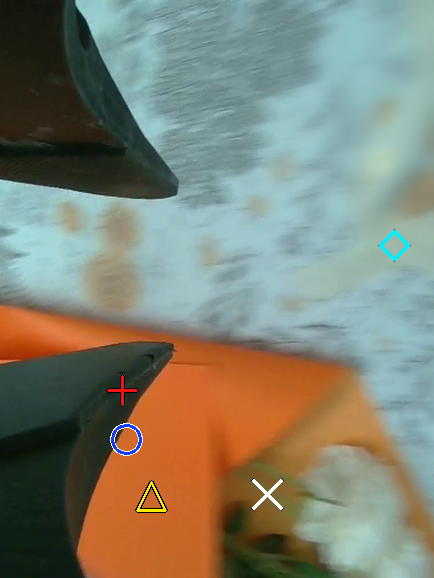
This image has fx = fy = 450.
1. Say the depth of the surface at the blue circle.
That's 31 cm.
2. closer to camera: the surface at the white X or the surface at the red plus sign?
Going with the surface at the red plus sign.
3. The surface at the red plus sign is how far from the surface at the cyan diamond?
roughly 23 cm
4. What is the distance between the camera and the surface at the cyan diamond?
Depth: 27 cm.
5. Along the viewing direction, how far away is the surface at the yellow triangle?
Depth: 31 cm.
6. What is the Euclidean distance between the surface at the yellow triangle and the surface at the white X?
Just about 9 cm.
